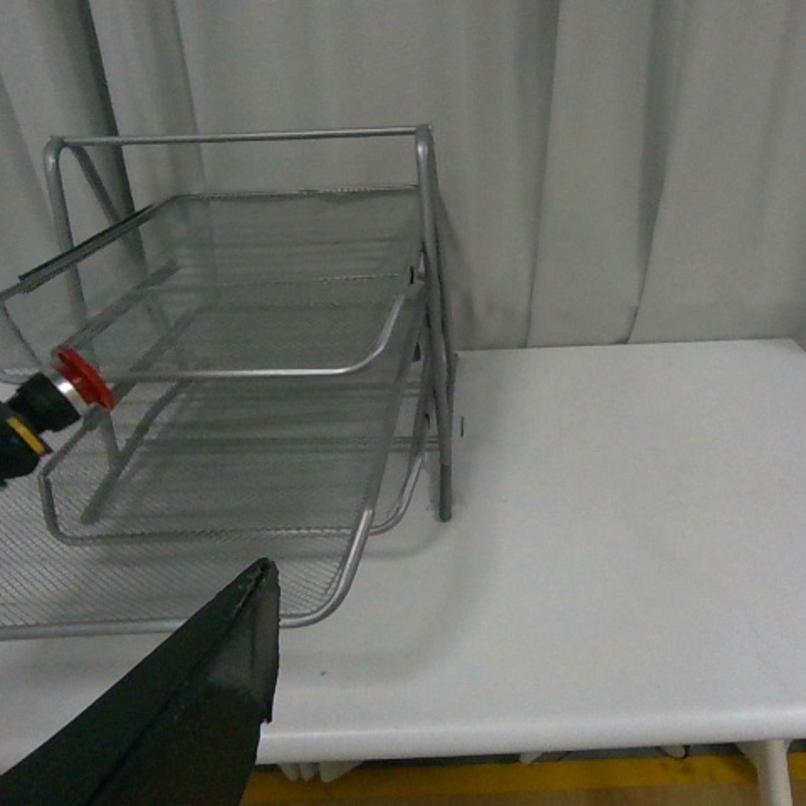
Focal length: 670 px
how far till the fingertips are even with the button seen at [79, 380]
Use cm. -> 22.9 cm.
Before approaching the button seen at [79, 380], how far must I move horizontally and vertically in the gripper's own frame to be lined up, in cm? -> 21.2 cm left, 8.8 cm down.
